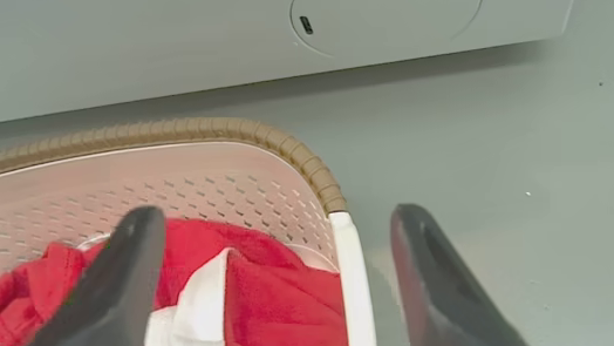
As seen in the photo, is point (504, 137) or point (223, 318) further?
point (504, 137)

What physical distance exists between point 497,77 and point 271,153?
0.678ft

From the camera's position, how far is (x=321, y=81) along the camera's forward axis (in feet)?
1.503

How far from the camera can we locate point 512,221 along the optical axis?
0.373m

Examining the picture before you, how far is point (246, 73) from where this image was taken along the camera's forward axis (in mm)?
430

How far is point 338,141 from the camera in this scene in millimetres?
431

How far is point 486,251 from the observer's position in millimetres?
370

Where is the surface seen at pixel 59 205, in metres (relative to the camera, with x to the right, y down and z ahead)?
(-0.159, 0.021, 0.368)

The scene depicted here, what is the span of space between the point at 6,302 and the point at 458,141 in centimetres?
32.0

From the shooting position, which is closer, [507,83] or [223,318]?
[223,318]

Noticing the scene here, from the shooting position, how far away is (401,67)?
17.53 inches

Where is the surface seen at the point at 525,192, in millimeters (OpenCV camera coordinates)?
(142, 13, 379)

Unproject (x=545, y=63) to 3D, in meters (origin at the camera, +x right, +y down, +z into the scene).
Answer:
(0.167, -0.076, 0.415)

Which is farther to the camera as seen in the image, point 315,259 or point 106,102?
point 106,102

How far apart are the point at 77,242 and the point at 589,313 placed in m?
0.328

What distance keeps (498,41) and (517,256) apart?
0.151 meters

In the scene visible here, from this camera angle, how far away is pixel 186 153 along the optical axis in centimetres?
32.8

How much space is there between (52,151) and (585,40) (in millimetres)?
361

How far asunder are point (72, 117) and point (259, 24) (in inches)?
7.85

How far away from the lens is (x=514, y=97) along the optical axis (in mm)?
410

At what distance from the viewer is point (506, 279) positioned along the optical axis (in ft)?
1.177
